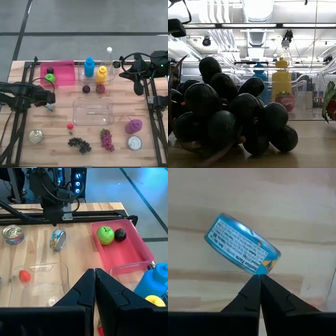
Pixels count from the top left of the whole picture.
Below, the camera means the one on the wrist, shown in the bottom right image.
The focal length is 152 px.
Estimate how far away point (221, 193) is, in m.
0.20
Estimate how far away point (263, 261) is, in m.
0.14
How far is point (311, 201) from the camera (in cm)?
22.3
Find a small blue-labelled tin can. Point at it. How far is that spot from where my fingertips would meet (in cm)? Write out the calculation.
Where the fingertips would meet: pixel (260, 279), depth ≈ 11.0 cm
Small blue-labelled tin can: pixel (242, 247), depth ≈ 13.4 cm
Forward = object depth - fingertip depth = 13.4 - 11.0 = 2.4 cm
Right of the fingertips ≈ -1.3 cm
Down from the fingertips ≈ -2.4 cm
Total distance = √(forward² + right² + down²) = √(2.4² + (-1.3)² + (-2.4)²) = 3.6 cm
